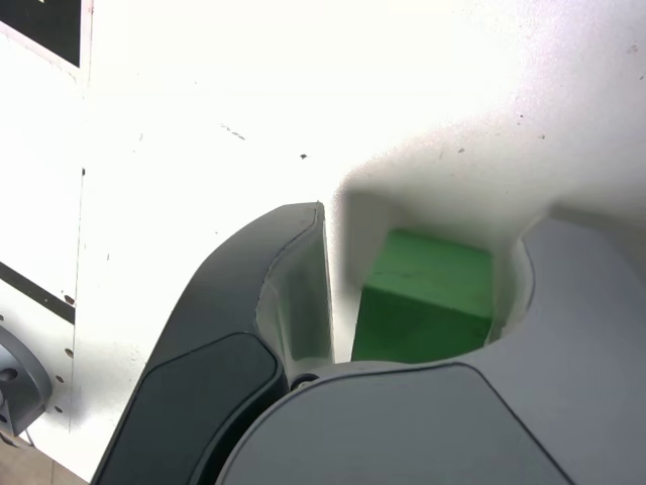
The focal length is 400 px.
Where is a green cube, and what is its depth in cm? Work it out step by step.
Location: (427, 297)
Opposite edges: (362, 292), (491, 314)
Size in pixels = sqrt((491 - 362)**2 + (314 - 292)**2) = 131 px
True size ~ 3.8 cm
Depth = focal length * true size / size in pixels = 400 * 3.8 / 131 = 11.6 cm
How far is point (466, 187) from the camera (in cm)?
13.8
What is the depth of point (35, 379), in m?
0.332
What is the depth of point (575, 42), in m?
0.109
